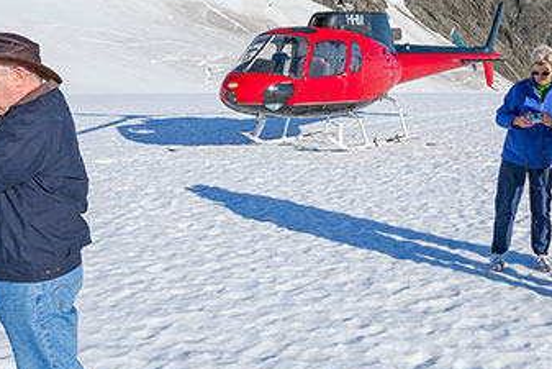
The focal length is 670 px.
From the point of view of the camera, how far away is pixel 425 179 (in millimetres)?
10145

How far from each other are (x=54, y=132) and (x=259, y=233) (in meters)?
4.85

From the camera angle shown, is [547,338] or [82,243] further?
[547,338]

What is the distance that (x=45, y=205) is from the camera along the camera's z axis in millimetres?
2507

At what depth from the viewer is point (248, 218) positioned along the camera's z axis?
7.87m

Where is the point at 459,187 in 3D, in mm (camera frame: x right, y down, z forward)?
(2644, 45, 9494)

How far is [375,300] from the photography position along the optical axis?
5161 mm

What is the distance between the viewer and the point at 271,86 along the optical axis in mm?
11376

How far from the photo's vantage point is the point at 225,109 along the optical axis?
73.0 ft

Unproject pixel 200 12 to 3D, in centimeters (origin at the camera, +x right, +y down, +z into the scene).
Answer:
(-554, -1287, 5255)

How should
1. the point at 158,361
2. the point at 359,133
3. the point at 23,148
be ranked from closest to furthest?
the point at 23,148 → the point at 158,361 → the point at 359,133

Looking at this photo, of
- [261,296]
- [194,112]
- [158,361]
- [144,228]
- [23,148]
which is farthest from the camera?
[194,112]

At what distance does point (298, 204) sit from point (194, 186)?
191 centimetres

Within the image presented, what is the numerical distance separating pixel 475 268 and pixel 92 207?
16.1 ft

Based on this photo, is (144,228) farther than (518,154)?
Yes

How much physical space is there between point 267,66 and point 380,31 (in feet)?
12.1

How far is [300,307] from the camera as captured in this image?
16.7 ft

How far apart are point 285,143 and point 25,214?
11.5 metres

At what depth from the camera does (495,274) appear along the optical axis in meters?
5.70

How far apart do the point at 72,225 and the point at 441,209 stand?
6.28 meters

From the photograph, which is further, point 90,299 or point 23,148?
point 90,299

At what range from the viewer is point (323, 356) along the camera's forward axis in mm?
4199

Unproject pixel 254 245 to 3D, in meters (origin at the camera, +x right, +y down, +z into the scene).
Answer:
(-0.21, 0.62, 6.80)
